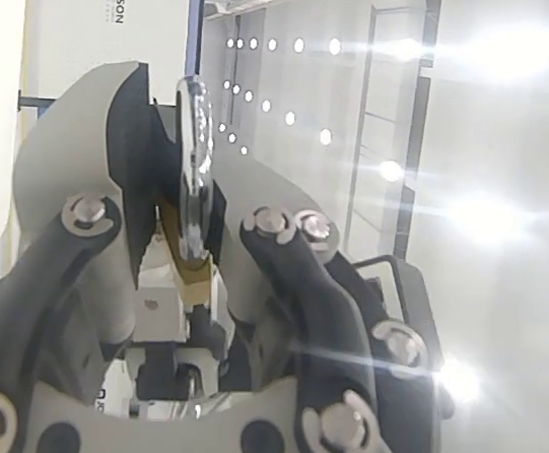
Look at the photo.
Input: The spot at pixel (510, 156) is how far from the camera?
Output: 481.9 centimetres
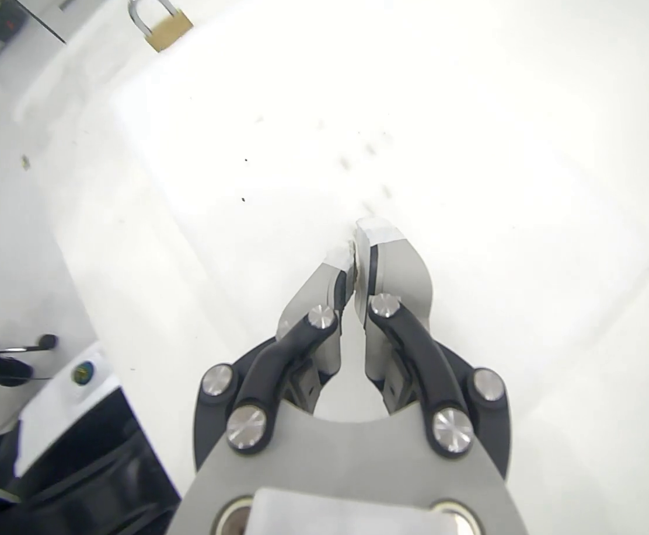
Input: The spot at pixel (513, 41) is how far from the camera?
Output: 17.3 centimetres
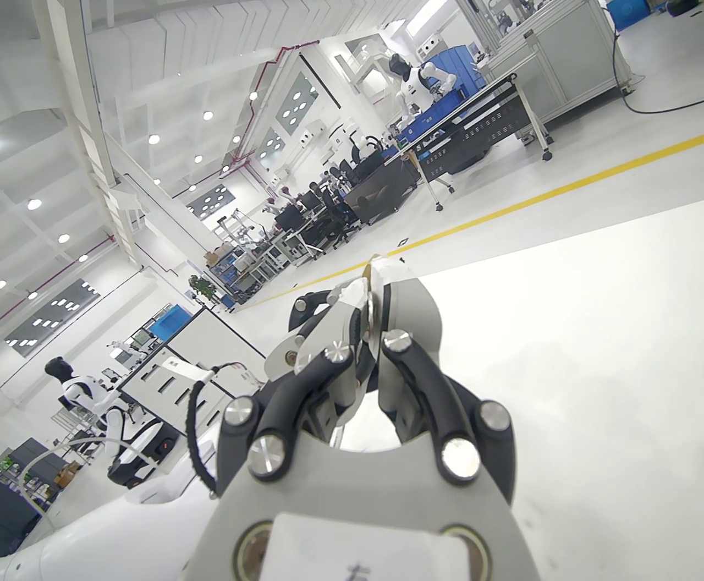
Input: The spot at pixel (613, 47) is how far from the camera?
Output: 176.9 centimetres
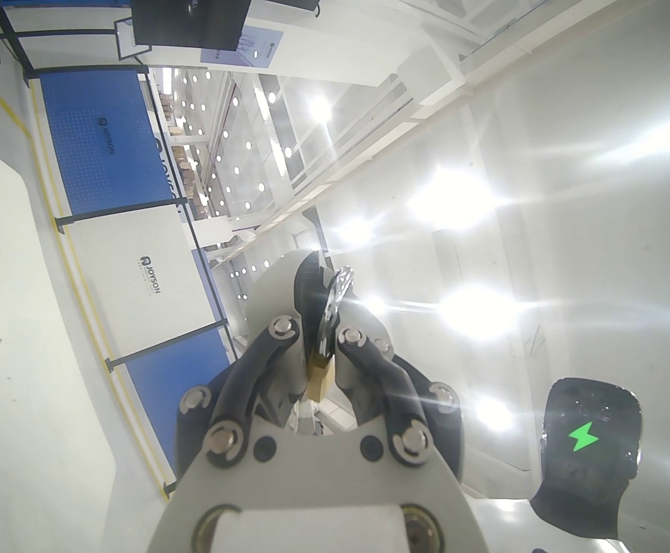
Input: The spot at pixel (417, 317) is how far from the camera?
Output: 585.4 centimetres
